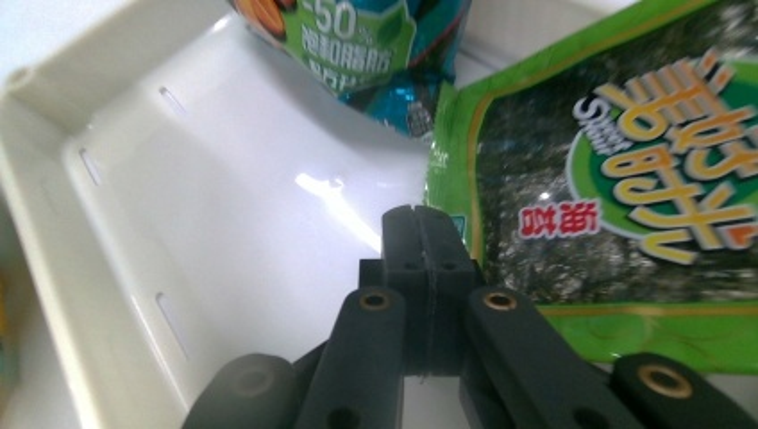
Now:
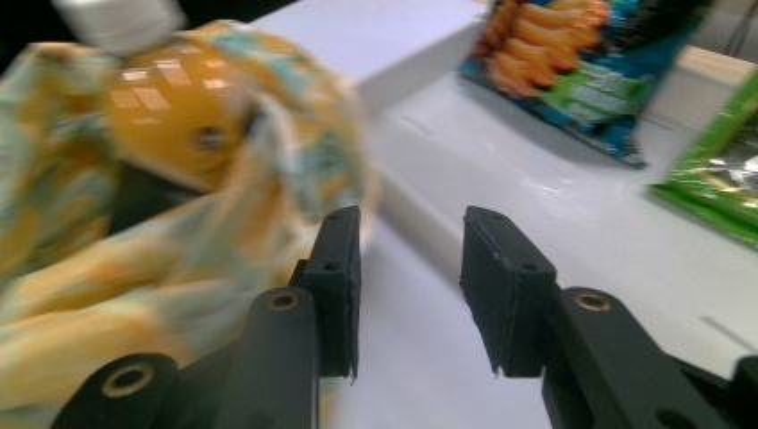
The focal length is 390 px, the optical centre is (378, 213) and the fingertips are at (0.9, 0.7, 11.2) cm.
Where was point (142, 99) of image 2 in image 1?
out of view
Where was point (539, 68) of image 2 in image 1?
[263, 1]
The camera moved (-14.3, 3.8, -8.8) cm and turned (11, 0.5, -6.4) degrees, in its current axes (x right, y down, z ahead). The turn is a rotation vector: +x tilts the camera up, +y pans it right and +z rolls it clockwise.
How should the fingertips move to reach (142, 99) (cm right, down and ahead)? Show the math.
Same point in image 1: out of view, so can't triangulate
Estimated depth: about 14.3 cm
Right of the camera = (x - centre x) * depth / focal length = (142 - 378) * 14.3 / 390 = -8.7 cm
Down from the camera = (y - centre y) * depth / focal length = (99 - 213) * 14.3 / 390 = -4.2 cm
Offset = (right, down, depth) - fingertips = (-8.7, -4.2, 14.3) - (0.9, 0.7, 11.2) = (-9.6, -4.9, 3.1) cm
Between the fingers? no
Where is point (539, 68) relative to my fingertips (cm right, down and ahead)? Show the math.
Same point in image 1: (263, 1)
Lens distortion: small
Corrected for the turn = (263, 1) rotated by (-11, -0.5, 6.4) degrees = (287, 79)
Disparity in x = 287 - 539 = -252 px
Pixels from centre = 287 - 378 = -91 px
Depth = (focal length * move right - pixels from centre * move ahead) / disparity = (390 * (-14.3) - (-91) * (-8.8)) / (-252) = (-5577 - 800.8) / (-252) = -6377.8 / (-252) = 25.3 cm
Right of the camera = (x - centre x) * depth / focal length = (539 - 378) * 25.3 / 390 = 10.4 cm
Down from the camera = (y - centre y) * depth / focal length = (68 - 213) * 25.3 / 390 = -9.4 cm
Offset = (right, down, depth) - fingertips = (10.4, -9.4, 25.3) - (0.9, 0.7, 11.2) = (9.5, -10.1, 14.1) cm
Between the fingers? no
